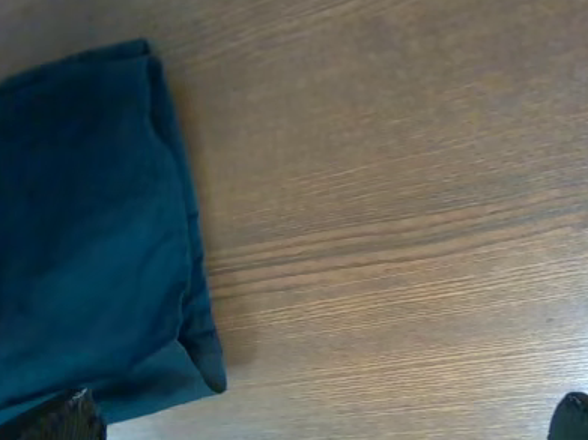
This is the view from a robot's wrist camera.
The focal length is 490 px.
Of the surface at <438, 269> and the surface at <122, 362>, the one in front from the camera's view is the surface at <438, 269>.
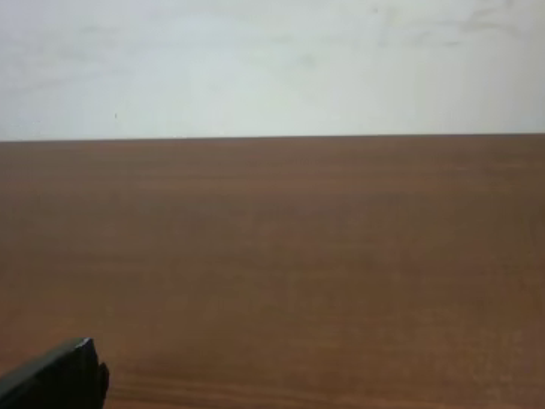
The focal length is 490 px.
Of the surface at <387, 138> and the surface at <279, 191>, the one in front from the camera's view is the surface at <279, 191>.
